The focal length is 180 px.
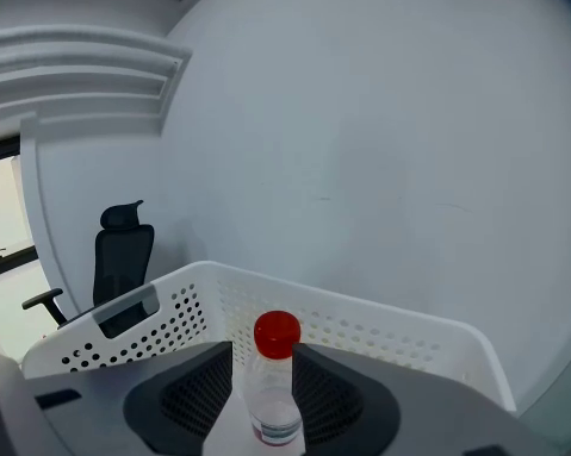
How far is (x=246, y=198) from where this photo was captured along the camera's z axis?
85.6 cm

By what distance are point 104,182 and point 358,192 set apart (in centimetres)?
152.5

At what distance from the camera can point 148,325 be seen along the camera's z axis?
0.167 metres

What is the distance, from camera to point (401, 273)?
0.564 m

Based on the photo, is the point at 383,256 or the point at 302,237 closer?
the point at 383,256

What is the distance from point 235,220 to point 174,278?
0.737 metres

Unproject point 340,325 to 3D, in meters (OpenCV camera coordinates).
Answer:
(0.060, 0.101, 0.171)

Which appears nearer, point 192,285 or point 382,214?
point 192,285

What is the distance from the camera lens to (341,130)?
1.910ft

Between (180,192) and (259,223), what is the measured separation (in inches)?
28.86

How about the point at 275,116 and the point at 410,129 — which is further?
the point at 275,116

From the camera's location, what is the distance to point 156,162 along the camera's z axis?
120.0cm

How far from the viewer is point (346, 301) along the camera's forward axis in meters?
0.170

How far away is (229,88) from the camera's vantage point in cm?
76.5

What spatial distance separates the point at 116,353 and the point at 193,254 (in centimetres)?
122.3

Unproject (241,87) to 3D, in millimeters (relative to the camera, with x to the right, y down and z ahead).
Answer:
(-186, -666, 734)

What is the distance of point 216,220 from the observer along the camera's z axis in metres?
1.008
